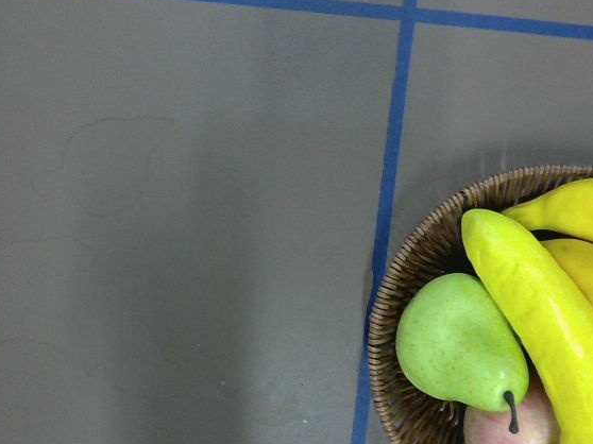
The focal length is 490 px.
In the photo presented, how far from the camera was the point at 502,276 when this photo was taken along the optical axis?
27.4cm

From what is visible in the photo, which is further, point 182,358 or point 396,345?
point 182,358

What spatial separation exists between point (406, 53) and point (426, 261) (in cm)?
14.6

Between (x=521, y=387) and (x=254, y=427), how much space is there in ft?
0.603

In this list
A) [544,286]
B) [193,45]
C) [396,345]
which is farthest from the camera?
[193,45]

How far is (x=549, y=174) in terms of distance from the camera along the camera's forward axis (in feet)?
0.999

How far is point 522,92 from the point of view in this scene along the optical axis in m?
0.346

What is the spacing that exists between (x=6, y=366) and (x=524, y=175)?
0.373 meters

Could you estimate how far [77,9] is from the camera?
34.2 cm

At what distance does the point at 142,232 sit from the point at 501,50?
0.927 ft

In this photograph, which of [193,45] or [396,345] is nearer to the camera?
[396,345]

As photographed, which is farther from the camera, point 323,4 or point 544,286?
point 323,4

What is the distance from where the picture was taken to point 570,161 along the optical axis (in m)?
0.346

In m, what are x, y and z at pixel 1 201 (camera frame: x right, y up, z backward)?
(-0.208, 0.015, -0.344)

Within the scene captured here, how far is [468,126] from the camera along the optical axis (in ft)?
1.134

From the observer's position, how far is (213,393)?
1.140ft

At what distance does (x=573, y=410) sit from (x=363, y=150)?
19.8cm

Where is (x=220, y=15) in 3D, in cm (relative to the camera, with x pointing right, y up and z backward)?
(-5.3, 14.5, -34.3)

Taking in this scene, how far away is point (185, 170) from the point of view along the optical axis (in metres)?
0.345

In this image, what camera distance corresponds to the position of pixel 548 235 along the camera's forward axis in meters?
0.313

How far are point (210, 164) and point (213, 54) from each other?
77 mm

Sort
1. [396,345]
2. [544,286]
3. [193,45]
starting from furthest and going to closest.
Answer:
[193,45]
[396,345]
[544,286]

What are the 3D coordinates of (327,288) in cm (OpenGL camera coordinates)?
(2.2, -4.7, -34.7)
